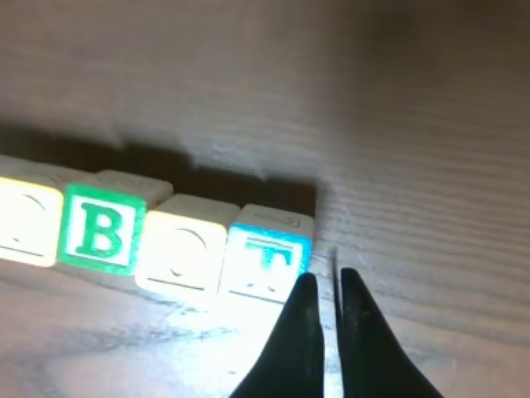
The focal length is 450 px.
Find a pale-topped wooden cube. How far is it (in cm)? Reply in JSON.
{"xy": [187, 223], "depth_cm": 15.9}
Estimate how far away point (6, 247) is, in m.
0.162
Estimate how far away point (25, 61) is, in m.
0.185
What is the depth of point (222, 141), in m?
0.186
